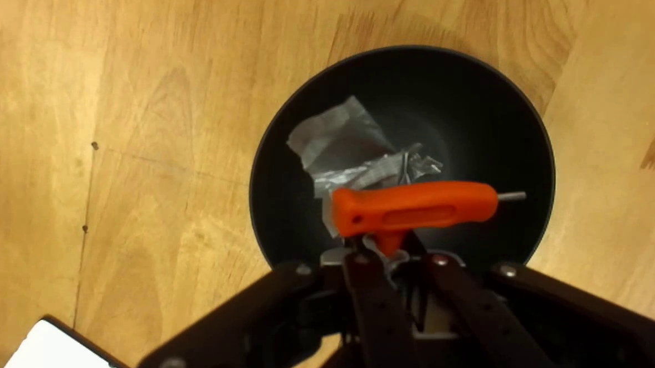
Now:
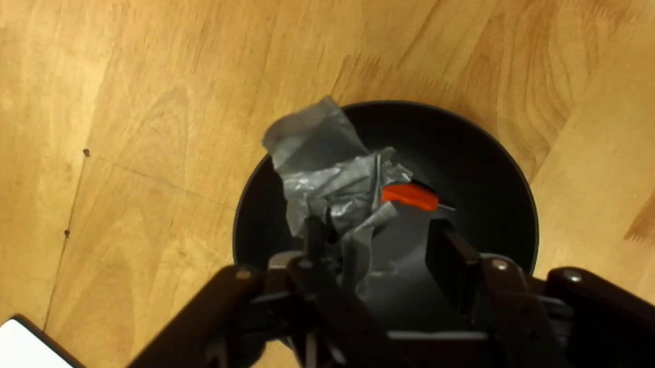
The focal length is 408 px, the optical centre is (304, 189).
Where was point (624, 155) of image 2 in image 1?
[632, 81]
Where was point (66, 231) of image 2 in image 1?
[84, 227]
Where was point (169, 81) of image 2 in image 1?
[167, 63]
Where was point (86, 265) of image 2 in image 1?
[108, 258]
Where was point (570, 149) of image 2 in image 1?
[576, 82]
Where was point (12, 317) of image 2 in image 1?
[42, 318]
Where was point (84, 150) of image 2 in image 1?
[93, 143]
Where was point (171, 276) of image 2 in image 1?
[192, 260]
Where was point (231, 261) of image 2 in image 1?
[251, 238]
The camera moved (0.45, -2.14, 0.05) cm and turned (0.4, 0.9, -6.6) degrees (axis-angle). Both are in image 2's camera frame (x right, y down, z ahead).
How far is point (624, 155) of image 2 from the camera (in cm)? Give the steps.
Same point in image 1: (632, 81)
Lens distortion: small
Corrected for the turn = (632, 81) rotated by (-0.4, -0.9, 6.6) degrees = (631, 123)
Disparity in y = 123 - 155 = -32 px
Pixels from centre = 123 - 189 = -66 px
Depth = (focal length * move down - pixels from centre * move ahead) / disparity = (408 * (-2.14) - (-66) * 0.05) / (-32) = (-873.12 - (-3.3)) / (-32) = -869.82 / (-32) = 27.2 cm
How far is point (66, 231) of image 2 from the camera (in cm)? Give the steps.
Same point in image 1: (84, 227)
Lens distortion: small
Corrected for the turn = (84, 227) rotated by (-0.4, -0.9, 6.6) degrees = (72, 204)
Disparity in y = 204 - 231 = -27 px
Pixels from centre = 204 - 189 = 15 px
Depth = (focal length * move down - pixels from centre * move ahead) / disparity = (408 * (-2.14) - 15 * 0.05) / (-27) = (-873.12 - 0.75) / (-27) = -873.87 / (-27) = 32.4 cm
